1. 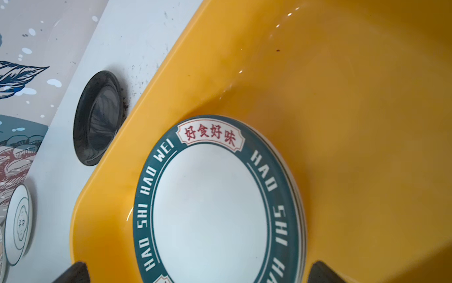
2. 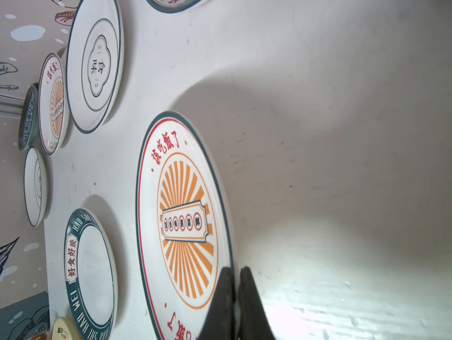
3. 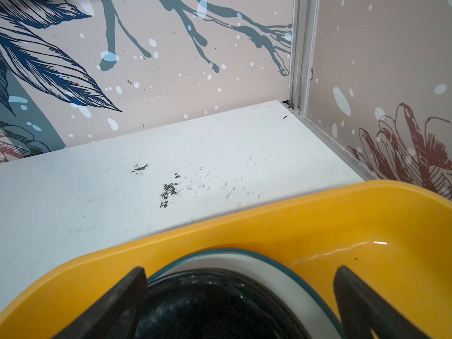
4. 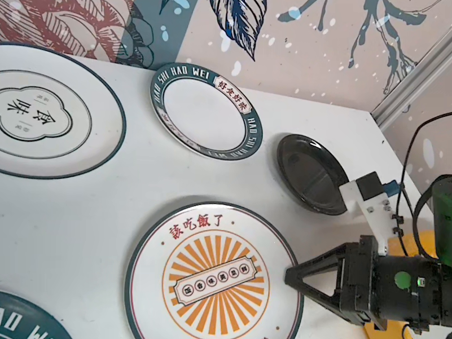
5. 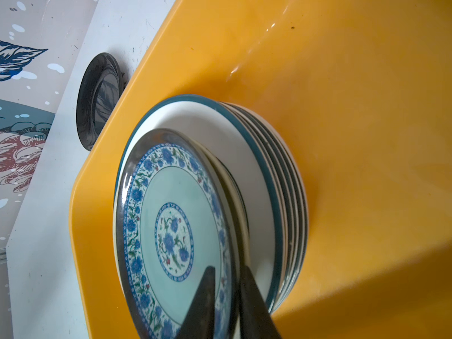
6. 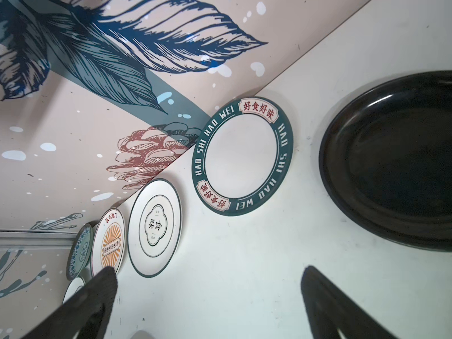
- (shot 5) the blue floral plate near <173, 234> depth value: 138 mm
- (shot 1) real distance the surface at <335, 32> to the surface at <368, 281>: 169 mm
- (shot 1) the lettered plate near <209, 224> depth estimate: 208 mm
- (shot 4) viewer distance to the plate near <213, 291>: 416 mm
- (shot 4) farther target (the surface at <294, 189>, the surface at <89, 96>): the surface at <294, 189>
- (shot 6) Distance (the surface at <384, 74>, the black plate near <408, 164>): 101 mm
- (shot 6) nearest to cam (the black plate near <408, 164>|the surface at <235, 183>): the black plate near <408, 164>
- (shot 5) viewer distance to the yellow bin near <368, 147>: 126 mm
